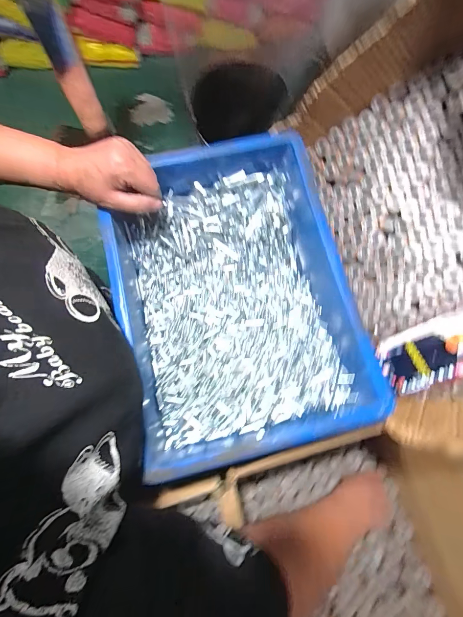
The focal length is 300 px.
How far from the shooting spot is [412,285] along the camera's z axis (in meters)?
0.427

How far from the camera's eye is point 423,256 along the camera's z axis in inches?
16.33

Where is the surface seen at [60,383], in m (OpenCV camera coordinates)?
(-0.131, 0.057, 0.230)

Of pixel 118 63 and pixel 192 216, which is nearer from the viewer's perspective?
pixel 192 216

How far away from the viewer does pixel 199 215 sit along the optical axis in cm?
46.7

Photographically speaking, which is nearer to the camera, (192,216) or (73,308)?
(73,308)

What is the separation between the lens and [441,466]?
49.9 centimetres

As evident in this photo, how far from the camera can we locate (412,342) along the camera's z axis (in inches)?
16.07

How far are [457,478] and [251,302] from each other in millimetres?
433

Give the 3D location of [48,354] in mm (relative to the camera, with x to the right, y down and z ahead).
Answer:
(-141, 36, 230)

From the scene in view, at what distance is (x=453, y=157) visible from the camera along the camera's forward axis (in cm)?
39.4

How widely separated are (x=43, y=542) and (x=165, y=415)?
223 mm

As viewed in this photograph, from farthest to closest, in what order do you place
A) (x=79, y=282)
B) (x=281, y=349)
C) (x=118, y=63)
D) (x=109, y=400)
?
(x=118, y=63)
(x=281, y=349)
(x=79, y=282)
(x=109, y=400)

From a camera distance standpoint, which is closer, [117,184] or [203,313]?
[117,184]

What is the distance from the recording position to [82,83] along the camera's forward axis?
1.247 ft

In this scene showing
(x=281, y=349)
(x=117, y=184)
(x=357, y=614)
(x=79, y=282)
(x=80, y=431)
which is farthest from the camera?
(x=357, y=614)

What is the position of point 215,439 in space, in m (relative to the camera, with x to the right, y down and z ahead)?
(-0.020, 0.168, 0.386)

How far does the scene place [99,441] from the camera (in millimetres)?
239

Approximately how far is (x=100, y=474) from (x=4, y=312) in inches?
5.65

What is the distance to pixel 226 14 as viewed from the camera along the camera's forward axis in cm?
158.0

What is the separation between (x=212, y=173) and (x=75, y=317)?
0.304 m

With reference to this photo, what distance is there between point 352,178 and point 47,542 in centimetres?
53.5

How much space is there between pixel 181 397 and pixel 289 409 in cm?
14.1
